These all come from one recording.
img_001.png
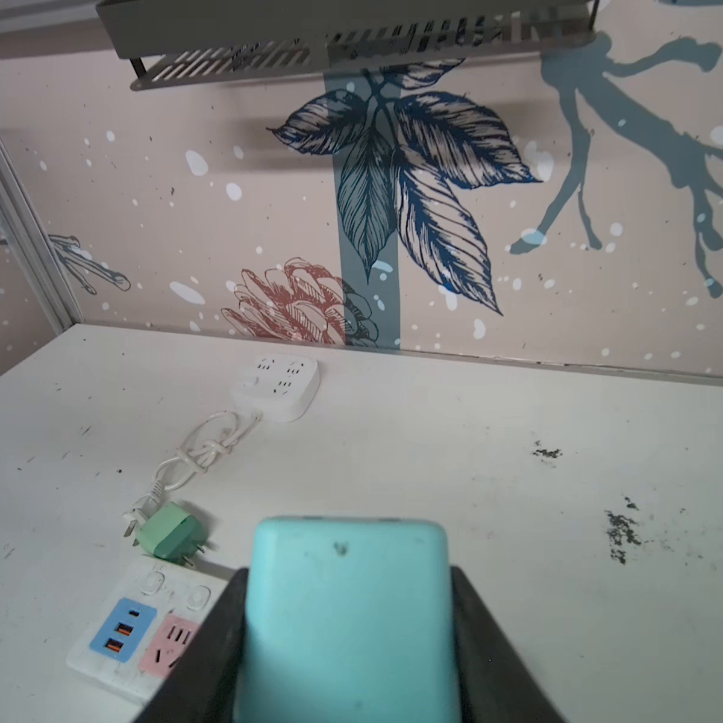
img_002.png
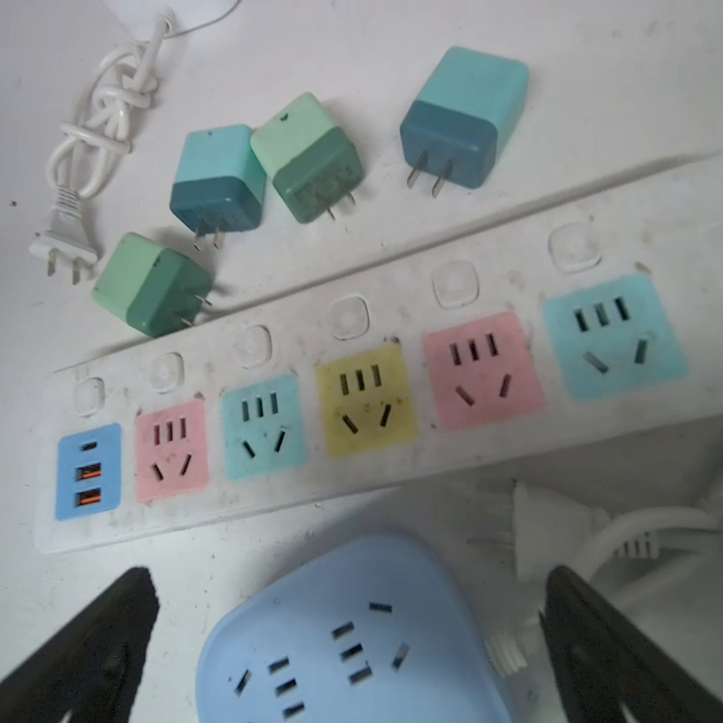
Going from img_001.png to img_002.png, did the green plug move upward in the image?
yes
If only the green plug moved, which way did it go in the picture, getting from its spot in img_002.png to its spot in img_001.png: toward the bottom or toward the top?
toward the bottom
